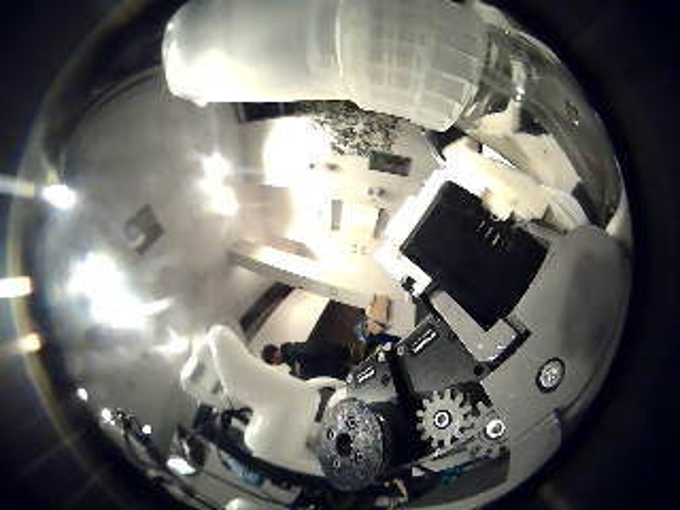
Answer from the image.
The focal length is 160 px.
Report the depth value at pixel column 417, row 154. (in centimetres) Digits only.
234.6
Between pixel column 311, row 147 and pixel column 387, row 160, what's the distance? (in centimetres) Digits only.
155.0
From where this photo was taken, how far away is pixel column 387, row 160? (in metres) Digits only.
2.585
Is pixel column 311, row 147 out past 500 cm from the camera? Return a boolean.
False
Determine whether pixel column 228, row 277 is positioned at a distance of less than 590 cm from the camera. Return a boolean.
True
